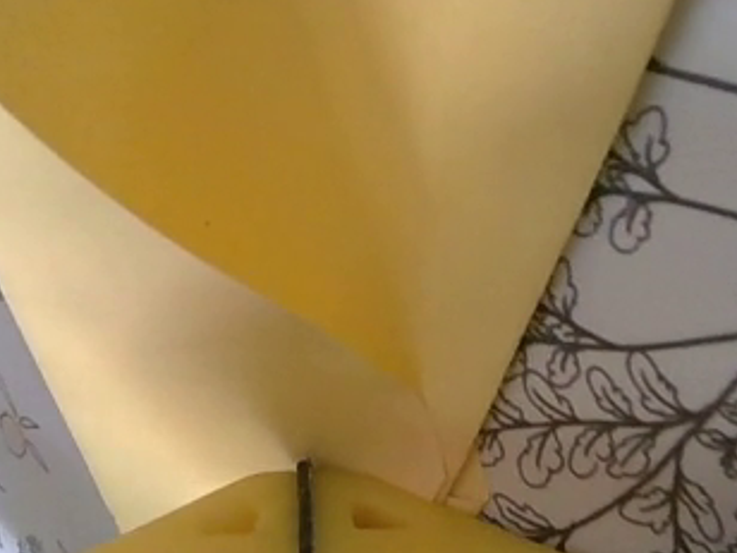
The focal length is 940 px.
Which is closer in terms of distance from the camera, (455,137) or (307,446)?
(455,137)

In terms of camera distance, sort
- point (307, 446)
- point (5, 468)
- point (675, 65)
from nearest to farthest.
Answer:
point (675, 65)
point (307, 446)
point (5, 468)

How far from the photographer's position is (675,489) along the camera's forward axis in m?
0.07

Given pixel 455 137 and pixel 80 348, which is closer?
pixel 455 137

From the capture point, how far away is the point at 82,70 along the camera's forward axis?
7.4 cm

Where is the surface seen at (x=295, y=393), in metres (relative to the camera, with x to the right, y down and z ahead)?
(-0.007, 0.010, 0.084)

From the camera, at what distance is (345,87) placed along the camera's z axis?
0.07 m

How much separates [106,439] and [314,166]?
0.166 ft

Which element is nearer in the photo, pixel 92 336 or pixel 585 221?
pixel 585 221

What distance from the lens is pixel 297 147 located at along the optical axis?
0.238ft

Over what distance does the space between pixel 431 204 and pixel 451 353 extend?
1.2 centimetres

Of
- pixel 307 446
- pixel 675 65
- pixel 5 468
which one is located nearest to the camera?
pixel 675 65

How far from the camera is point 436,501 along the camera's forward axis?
0.277ft

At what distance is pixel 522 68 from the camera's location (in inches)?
2.38

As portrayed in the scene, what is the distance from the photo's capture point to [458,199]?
68 mm

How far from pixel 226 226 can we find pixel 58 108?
0.02m

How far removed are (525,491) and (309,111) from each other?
3.5cm

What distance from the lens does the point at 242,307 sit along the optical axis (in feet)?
0.26

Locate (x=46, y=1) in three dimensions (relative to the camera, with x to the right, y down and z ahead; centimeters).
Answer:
(-2.6, -2.2, 7.2)

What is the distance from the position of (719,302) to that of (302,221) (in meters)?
0.03

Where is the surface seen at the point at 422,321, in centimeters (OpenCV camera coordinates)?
(0.4, 0.3, 7.4)

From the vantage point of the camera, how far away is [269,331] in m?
0.08
